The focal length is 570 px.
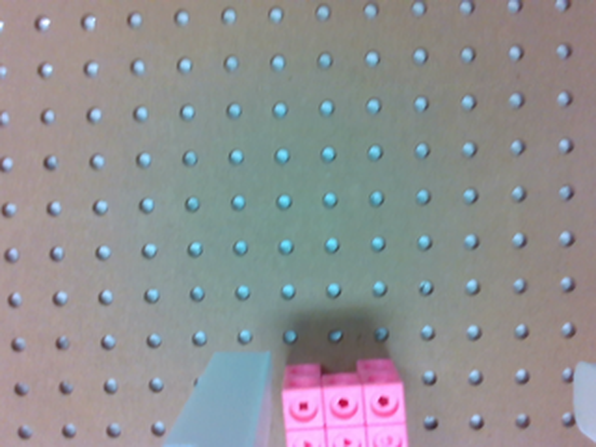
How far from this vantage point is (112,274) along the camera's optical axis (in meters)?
0.32

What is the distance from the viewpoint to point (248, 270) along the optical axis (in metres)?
0.32

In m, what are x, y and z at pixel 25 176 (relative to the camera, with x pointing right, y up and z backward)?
(-0.150, 0.025, -0.316)

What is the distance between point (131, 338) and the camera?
1.049 ft

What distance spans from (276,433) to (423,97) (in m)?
0.20

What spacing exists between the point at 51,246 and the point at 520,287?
25.8 centimetres

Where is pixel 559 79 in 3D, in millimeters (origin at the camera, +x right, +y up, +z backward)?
(138, 76, -306)

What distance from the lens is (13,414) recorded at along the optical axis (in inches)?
12.78

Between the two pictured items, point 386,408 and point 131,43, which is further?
point 131,43

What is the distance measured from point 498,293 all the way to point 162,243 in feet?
0.61

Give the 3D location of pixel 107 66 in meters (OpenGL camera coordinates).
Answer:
(-0.104, 0.084, -0.311)

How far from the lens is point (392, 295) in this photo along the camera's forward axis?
0.32m

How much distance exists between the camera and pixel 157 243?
316mm

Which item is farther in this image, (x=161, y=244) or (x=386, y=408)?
(x=161, y=244)

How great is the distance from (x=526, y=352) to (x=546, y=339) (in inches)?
0.52

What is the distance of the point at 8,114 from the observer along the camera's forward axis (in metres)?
0.31

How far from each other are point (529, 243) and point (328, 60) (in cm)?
14.7

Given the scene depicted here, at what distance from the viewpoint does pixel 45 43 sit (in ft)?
1.02

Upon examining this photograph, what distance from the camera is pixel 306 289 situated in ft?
1.03

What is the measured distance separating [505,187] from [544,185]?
2.1 cm
